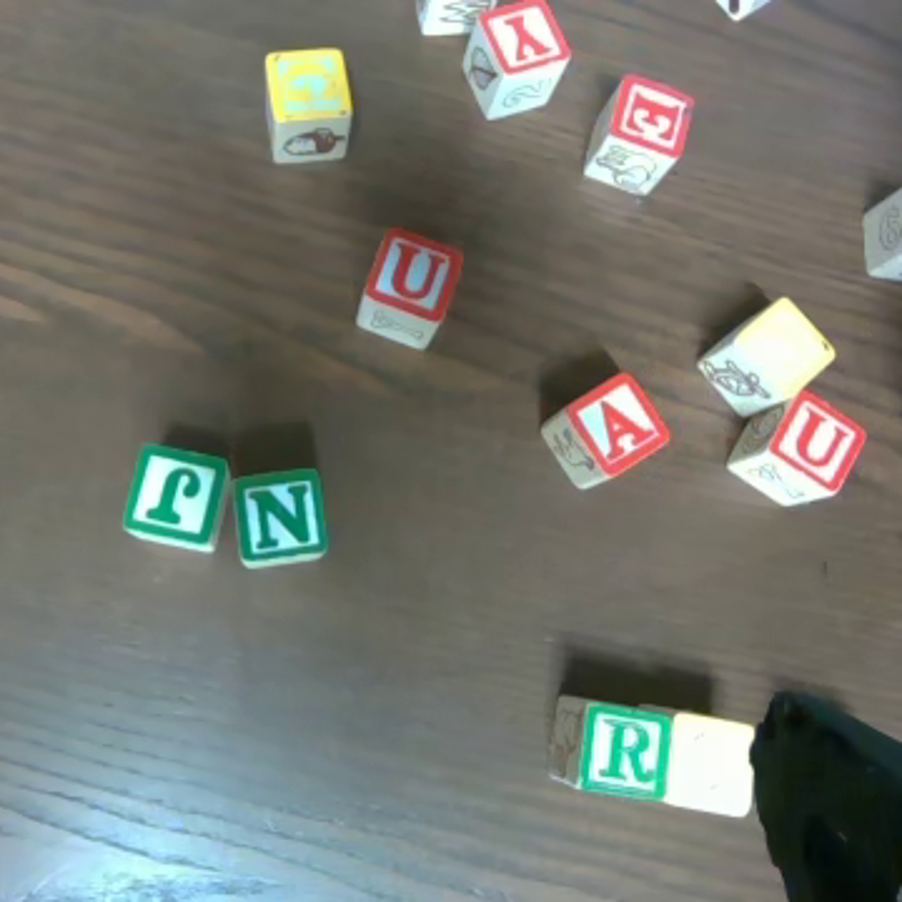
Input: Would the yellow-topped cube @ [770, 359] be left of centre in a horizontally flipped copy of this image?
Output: yes
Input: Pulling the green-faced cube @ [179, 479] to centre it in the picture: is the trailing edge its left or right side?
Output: left
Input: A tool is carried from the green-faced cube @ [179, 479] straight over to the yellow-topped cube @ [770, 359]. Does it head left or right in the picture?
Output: right
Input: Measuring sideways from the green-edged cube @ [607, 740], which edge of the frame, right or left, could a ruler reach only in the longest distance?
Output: left
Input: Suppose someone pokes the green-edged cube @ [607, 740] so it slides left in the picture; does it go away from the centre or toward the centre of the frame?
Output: toward the centre
